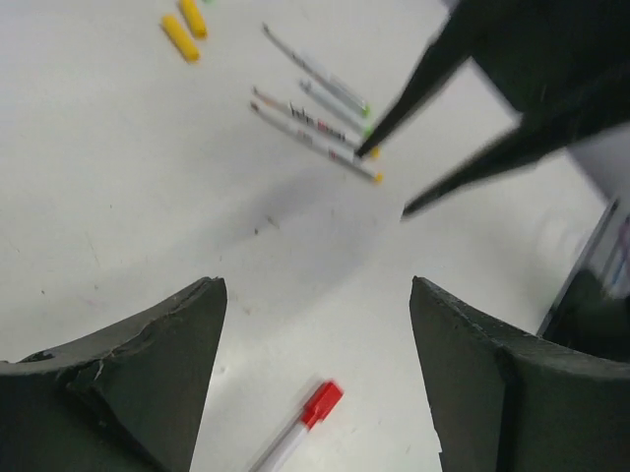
pixel (183, 180) depth (inches) = 10.9
distance pixel (594, 177) to pixel (325, 122) (inches) = 18.9
deeper of pixel (73, 33) and pixel (563, 244) = pixel (563, 244)
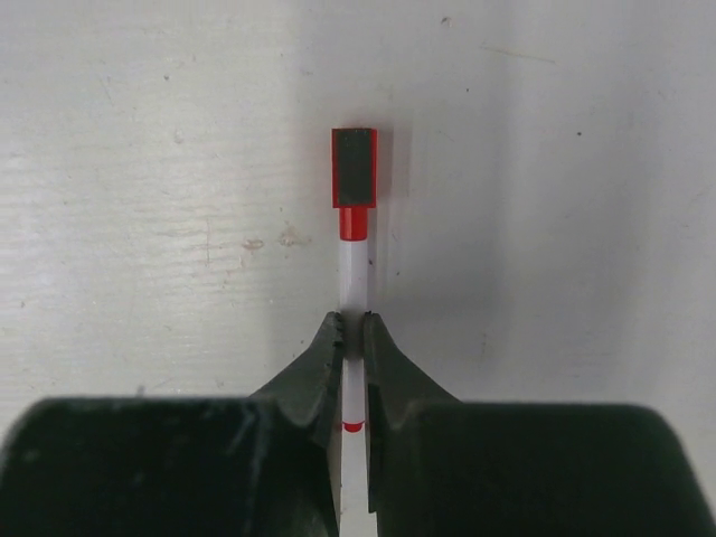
pixel (461, 224) depth (inches) = 5.7
distance pixel (421, 336) to pixel (619, 41) (inches) = 4.3
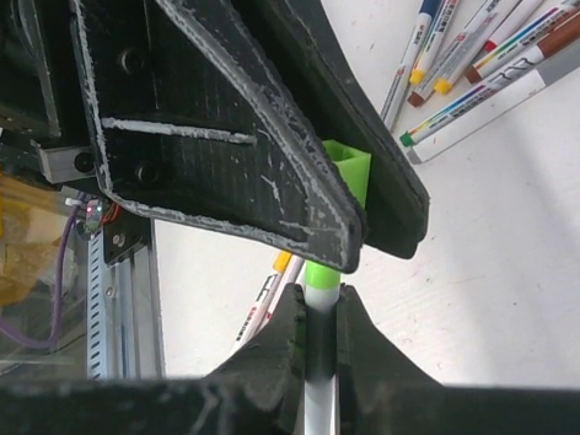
pixel (360, 318) depth (inches) = 4.4
distance pixel (235, 283) to pixel (315, 26) (inches) = 11.7
